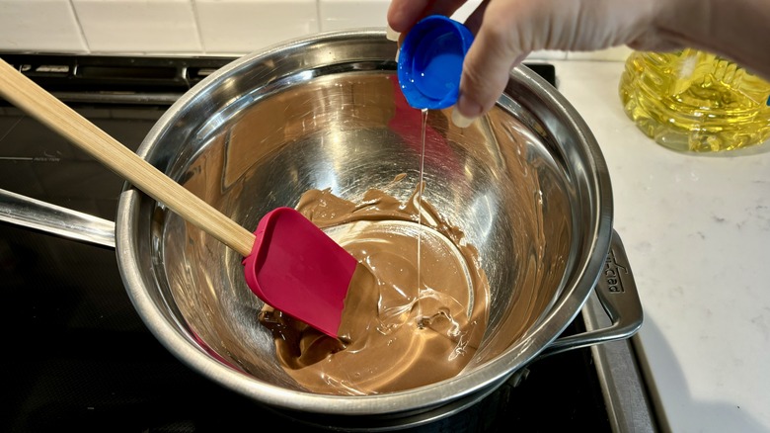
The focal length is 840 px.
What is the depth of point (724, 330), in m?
0.45
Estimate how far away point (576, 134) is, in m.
0.42
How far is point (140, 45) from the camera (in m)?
0.60
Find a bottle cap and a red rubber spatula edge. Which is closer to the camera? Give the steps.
Bottle cap: at (433, 61), depth ≈ 39.6 cm
Red rubber spatula edge: at (299, 270), depth ≈ 46.5 cm
Depths: 39.6 < 46.5
Answer: bottle cap
